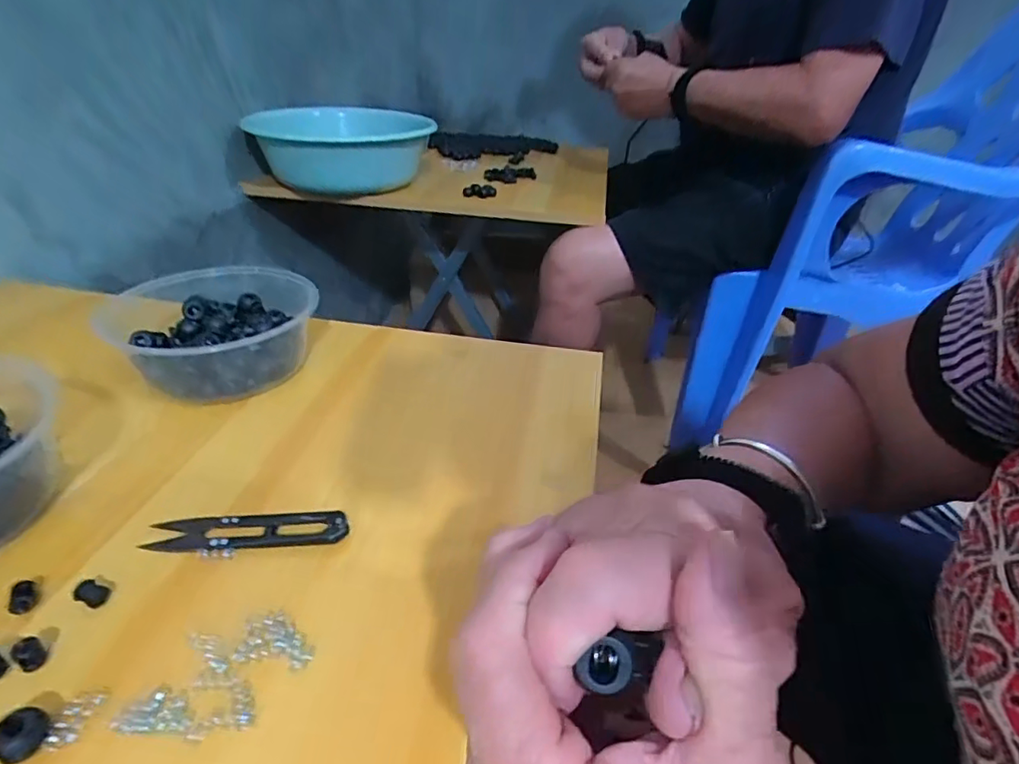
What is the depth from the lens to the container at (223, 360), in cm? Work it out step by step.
Edges: (92, 323), (319, 302)
True span across the view ≈ 16.8 cm
Span in pixels = √((319 - 92)² + (323 - 302)²) = 228 px
Focal length ≈ 550 px
Distance = focal length · true span / span in pixels = 550 · 16.8 / 228 = 40.5 cm
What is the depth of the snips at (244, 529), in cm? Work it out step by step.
Edges: (140, 544), (349, 533)
True span across the view ≈ 10.9 cm
Span in pixels = √((349 - 140)² + (544 - 533)²) = 209 px
Distance = focal length · true span / span in pixels = 550 · 10.9 / 209 = 28.7 cm
